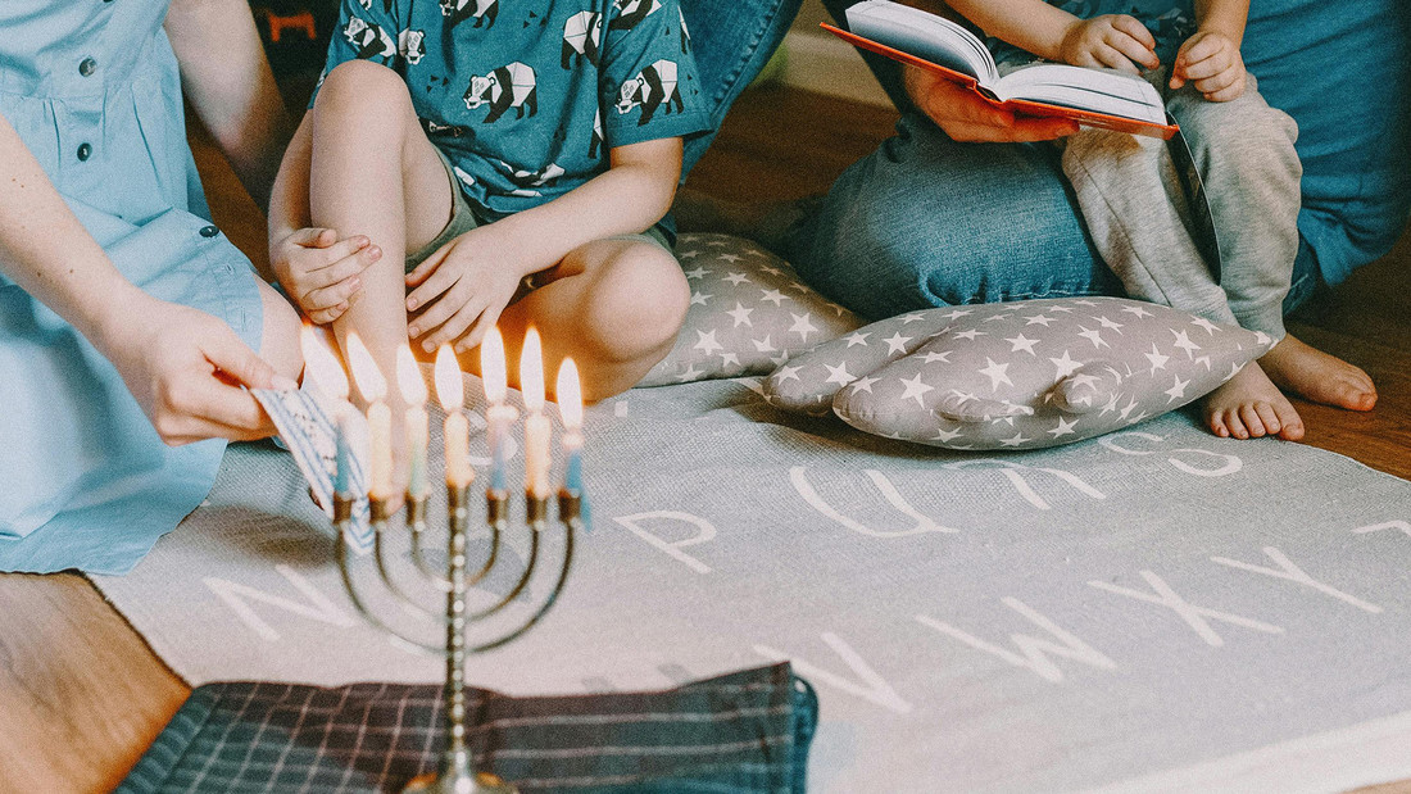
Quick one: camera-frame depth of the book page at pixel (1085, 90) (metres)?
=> 1.405m
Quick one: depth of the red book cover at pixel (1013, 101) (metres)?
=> 1.376m
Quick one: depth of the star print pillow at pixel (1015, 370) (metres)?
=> 1.380m
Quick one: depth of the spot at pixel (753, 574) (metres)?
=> 1.241m
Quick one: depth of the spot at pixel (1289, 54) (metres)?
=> 1.635m
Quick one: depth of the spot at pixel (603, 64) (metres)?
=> 1.491m
